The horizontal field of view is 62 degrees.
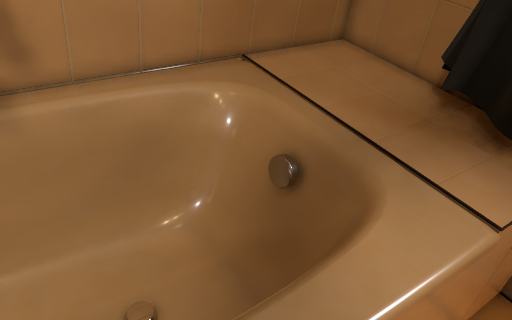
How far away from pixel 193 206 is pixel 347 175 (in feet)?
1.41

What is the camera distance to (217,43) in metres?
1.06

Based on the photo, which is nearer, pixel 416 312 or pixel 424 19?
pixel 416 312

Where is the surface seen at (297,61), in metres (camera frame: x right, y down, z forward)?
(0.110, -0.261, 1.136)

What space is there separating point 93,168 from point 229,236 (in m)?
0.34

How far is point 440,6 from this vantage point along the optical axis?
105.3 cm

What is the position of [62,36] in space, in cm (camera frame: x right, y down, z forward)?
(-37.5, -23.9, 83.3)

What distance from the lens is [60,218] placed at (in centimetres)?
92.6

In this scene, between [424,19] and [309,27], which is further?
[309,27]

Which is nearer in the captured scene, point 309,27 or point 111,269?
point 111,269

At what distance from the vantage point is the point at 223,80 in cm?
98.9

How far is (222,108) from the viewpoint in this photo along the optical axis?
3.234 feet

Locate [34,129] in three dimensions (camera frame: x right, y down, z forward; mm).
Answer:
(-420, -58, 814)

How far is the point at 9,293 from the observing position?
88.2 centimetres

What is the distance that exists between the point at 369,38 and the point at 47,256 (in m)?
1.01

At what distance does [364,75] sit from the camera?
3.665ft

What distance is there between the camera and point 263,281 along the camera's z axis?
3.017 feet

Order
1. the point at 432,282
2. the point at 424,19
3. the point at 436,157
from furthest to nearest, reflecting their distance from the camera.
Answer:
1. the point at 424,19
2. the point at 436,157
3. the point at 432,282

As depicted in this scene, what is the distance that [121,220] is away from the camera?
39.70 inches

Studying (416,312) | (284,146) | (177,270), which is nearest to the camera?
(416,312)

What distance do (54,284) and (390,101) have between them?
852 millimetres

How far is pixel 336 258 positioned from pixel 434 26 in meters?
0.76

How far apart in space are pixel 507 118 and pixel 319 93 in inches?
15.19
